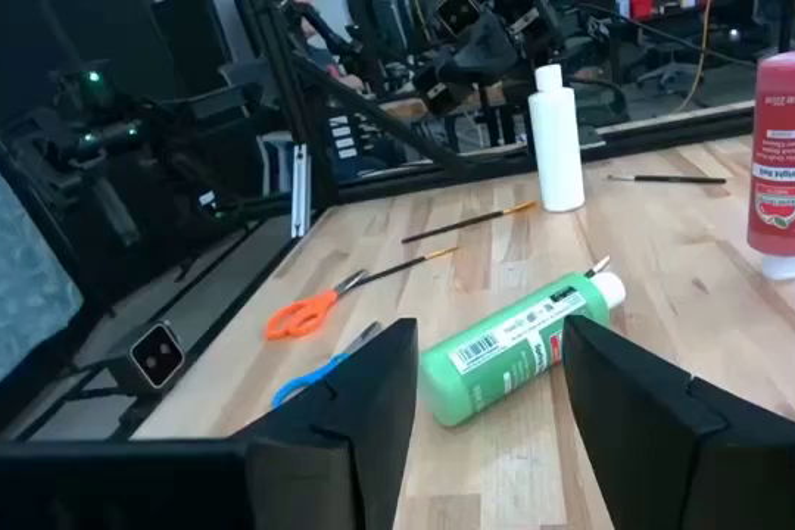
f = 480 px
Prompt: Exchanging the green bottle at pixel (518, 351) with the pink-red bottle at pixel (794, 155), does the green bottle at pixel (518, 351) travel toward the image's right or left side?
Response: Right.

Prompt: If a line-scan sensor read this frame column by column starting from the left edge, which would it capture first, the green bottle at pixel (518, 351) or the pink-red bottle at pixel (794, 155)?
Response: The green bottle.

